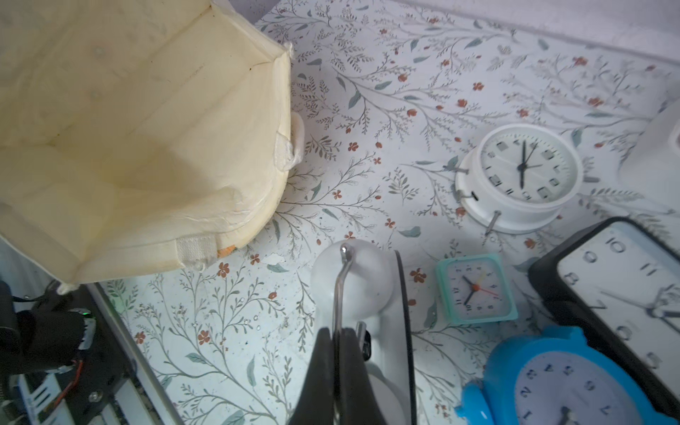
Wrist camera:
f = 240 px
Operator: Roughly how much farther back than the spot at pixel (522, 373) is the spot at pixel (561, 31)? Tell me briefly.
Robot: Just about 7.4 inches.
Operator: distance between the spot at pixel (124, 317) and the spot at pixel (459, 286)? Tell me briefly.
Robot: Just about 17.0 inches.
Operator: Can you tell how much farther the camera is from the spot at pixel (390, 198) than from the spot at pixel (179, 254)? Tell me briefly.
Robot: Estimated 2.8 inches.
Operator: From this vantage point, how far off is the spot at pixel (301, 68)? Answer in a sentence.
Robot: I'd say 18.2 inches.
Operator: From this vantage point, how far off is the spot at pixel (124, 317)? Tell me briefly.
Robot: Around 12.8 inches.
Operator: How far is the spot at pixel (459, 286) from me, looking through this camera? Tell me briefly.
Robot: Looks like 9.7 inches.
